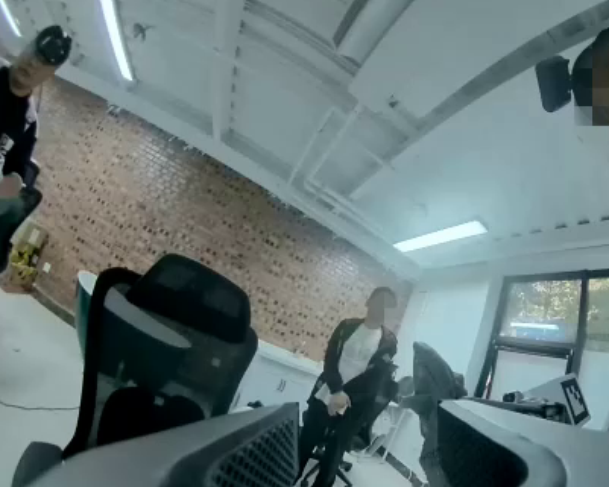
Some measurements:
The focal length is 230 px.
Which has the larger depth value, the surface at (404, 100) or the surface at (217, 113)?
The surface at (217, 113)
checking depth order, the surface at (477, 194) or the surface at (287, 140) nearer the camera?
The surface at (477, 194)
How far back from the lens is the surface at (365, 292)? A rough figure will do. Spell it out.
Three hundred eleven centimetres
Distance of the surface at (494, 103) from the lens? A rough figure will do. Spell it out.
One hundred eight centimetres
